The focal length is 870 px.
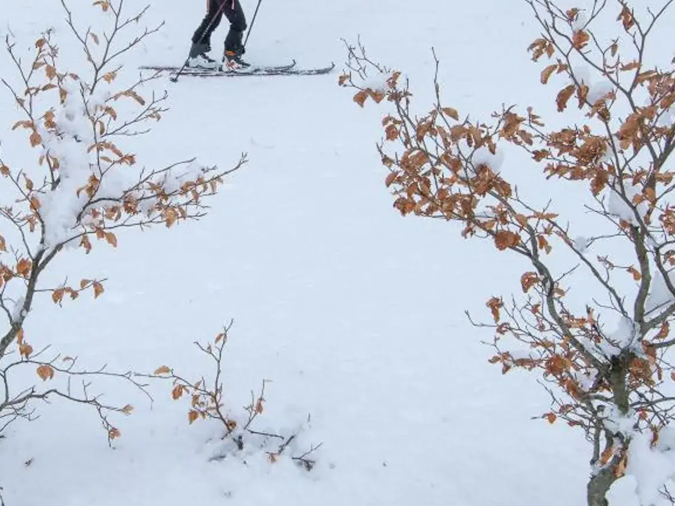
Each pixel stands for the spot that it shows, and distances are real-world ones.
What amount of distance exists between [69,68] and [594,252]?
522cm

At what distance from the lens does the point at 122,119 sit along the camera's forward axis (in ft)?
24.1

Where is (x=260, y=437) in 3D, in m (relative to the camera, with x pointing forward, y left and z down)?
(4.63, 0.42, 0.94)

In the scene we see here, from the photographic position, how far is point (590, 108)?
3166 millimetres

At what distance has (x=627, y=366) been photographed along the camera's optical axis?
3466 mm

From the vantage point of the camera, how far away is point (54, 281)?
575 cm

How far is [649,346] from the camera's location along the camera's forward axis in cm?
334

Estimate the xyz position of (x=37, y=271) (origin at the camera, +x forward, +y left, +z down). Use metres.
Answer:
(3.68, 1.31, 0.08)

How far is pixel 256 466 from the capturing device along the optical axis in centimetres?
448

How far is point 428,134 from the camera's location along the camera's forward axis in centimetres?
330

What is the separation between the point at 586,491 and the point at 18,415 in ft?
9.15

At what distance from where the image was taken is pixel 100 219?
12.2 ft

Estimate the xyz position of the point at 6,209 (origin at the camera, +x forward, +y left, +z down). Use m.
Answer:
(3.59, 1.43, -0.18)

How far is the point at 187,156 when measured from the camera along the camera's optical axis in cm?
709
